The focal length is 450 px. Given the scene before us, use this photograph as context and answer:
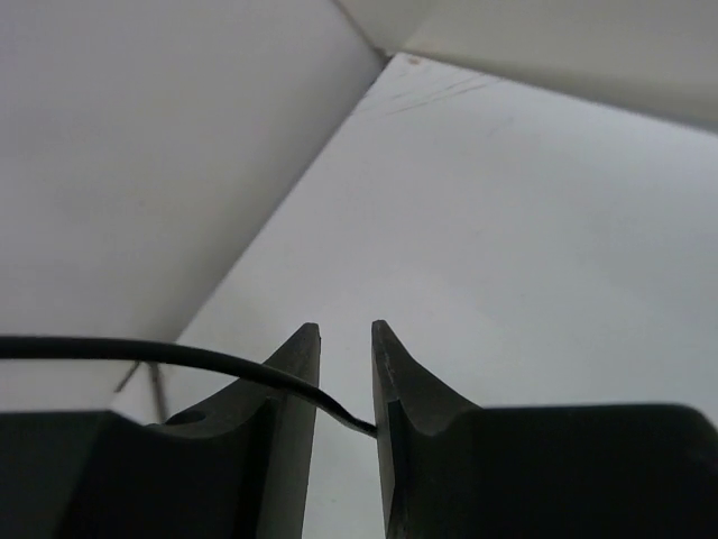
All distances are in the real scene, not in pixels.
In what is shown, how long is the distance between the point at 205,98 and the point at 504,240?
0.542 m

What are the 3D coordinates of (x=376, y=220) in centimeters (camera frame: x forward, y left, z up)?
(58.8, -2.0, 6.9)

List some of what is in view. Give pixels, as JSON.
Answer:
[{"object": "cable", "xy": [169, 354]}]

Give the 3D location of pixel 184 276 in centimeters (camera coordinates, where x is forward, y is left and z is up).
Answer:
(84.4, 33.7, -0.7)

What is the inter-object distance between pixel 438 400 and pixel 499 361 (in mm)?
340

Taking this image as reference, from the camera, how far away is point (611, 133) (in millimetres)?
419

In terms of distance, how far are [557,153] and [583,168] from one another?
0.038 metres

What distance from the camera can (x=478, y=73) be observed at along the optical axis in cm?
57.6

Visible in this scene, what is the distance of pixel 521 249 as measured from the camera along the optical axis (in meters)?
0.431

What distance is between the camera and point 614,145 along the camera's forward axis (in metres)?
0.413

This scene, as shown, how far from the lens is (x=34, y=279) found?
28.04 inches

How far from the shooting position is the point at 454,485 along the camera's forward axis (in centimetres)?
4.2

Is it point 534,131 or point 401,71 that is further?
point 401,71

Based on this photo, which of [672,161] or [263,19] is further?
[263,19]

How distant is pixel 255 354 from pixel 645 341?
0.485 metres

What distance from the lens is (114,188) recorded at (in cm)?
71.1

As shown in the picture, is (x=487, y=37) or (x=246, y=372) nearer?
(x=246, y=372)

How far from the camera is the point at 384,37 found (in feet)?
2.424
